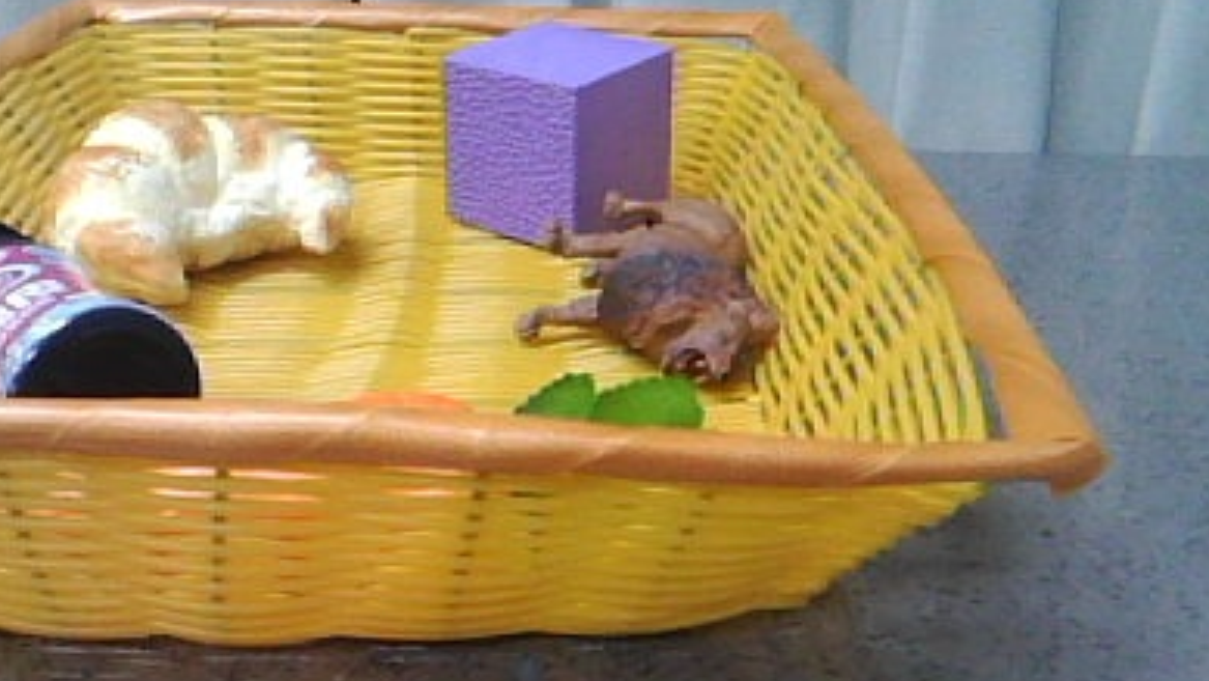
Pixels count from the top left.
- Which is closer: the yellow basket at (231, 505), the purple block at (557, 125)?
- the yellow basket
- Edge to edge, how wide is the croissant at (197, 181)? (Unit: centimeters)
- 9.6 centimeters
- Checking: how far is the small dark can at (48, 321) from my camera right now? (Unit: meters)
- 0.339 meters
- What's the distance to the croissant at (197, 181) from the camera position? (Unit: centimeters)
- 49.5 centimeters
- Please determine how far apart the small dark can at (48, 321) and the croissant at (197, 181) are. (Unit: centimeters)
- 16.5 centimeters
